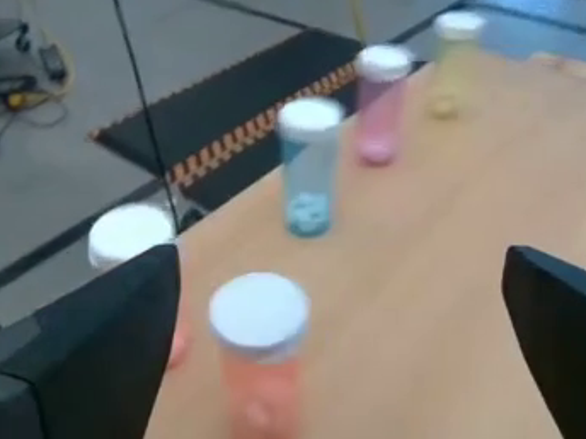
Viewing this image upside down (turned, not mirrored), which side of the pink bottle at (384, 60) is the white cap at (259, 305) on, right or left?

Right

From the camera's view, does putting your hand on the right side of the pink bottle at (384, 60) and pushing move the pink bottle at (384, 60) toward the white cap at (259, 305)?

Yes

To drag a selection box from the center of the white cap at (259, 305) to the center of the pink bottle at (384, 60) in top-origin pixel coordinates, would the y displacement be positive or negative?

Negative

